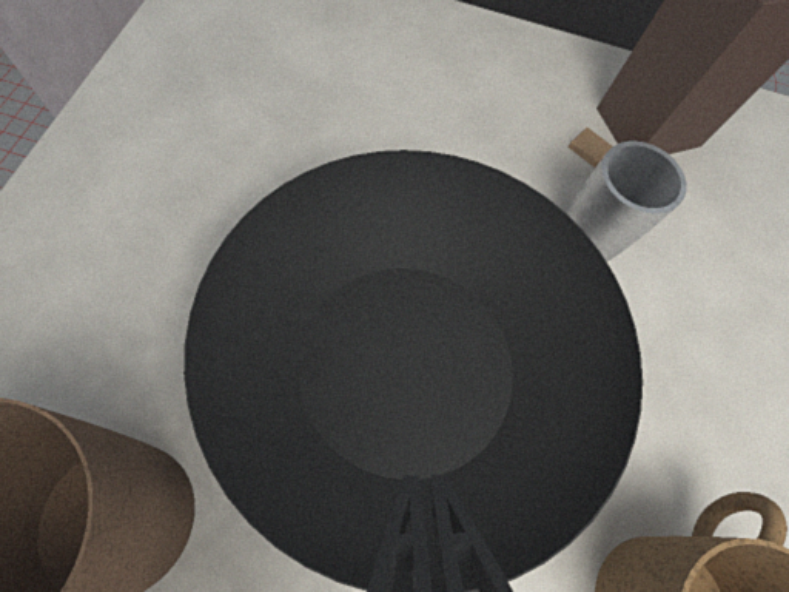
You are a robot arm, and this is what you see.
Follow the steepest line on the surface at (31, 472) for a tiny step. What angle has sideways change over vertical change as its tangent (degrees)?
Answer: 2 degrees.
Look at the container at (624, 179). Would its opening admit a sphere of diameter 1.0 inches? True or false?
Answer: True.
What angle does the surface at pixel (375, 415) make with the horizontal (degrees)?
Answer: 0 degrees.
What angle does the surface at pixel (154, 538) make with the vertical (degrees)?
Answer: 1 degree.
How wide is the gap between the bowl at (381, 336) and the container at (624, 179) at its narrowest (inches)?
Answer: 1.2 inches.
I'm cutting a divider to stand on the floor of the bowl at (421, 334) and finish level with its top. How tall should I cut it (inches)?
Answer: 2.6 inches.
